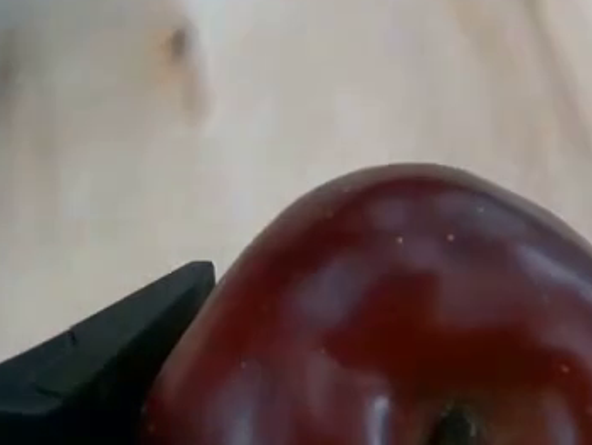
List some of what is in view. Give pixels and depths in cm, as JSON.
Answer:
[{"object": "dark red apple", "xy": [428, 337], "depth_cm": 6.2}]

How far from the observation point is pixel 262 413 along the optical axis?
0.061 m

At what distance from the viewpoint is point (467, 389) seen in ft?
0.202

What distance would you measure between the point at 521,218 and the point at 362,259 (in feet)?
0.071

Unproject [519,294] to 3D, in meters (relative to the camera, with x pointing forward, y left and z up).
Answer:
(0.062, -0.026, -0.008)

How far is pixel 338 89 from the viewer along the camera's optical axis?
0.171m

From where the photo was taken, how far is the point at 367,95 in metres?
0.172

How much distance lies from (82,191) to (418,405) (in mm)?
118

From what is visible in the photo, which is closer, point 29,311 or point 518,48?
point 29,311

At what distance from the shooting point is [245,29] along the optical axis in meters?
0.174

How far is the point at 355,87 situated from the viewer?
0.566 ft

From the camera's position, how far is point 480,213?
6.7cm

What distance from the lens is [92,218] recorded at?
15.0cm

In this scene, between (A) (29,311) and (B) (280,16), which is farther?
(B) (280,16)

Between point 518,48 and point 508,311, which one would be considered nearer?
point 508,311

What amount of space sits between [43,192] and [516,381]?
131mm

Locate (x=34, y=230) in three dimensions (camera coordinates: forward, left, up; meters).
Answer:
(0.147, 0.067, -0.002)
